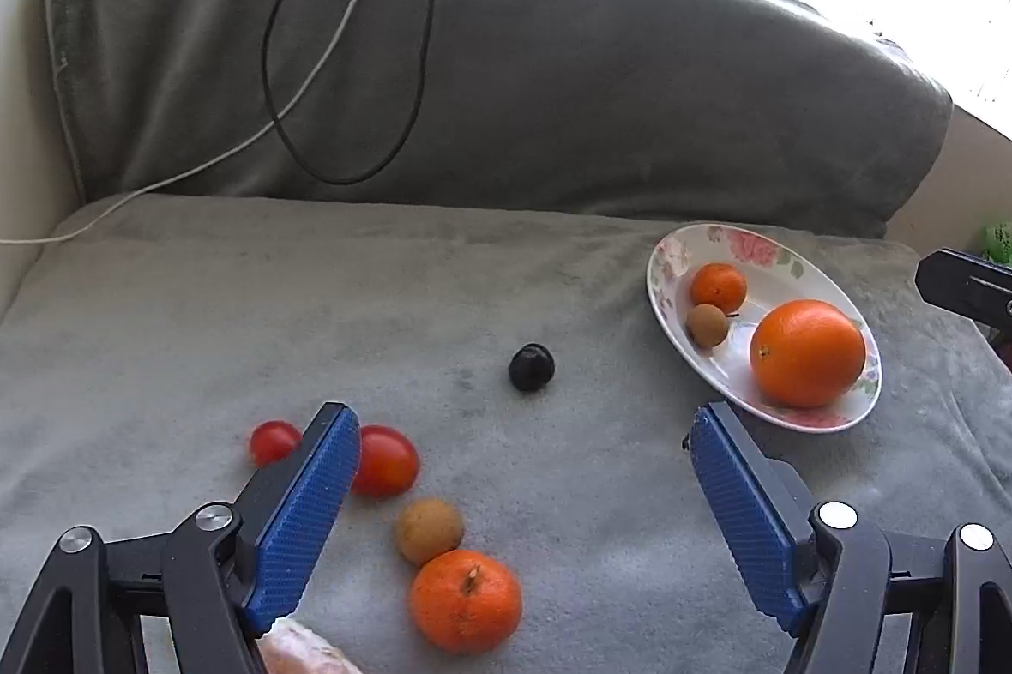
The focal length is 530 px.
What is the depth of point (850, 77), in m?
0.389
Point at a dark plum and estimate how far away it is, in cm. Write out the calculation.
Location: (533, 367)
Edges: (513, 387), (549, 350)
Apparent span = √((549 − 513)² + (387 − 350)²) = 52 px
Real span ≈ 2.6 cm
Distance = focal length × real span ÷ apparent span = 530 × 2.6 ÷ 52 = 26.5 cm
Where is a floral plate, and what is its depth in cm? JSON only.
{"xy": [834, 424], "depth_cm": 25.1}
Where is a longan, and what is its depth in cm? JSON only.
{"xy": [430, 529], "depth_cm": 18.4}
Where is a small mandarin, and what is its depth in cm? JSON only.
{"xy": [719, 287], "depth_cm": 32.0}
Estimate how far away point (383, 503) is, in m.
0.205
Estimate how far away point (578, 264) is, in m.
0.352
